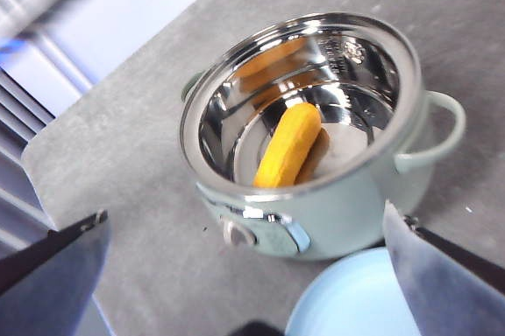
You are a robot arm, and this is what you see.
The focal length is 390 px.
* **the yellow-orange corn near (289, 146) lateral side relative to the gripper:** right
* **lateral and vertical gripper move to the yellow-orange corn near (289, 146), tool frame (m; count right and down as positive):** [0.041, 0.078]
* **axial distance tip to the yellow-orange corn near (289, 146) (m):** 0.267
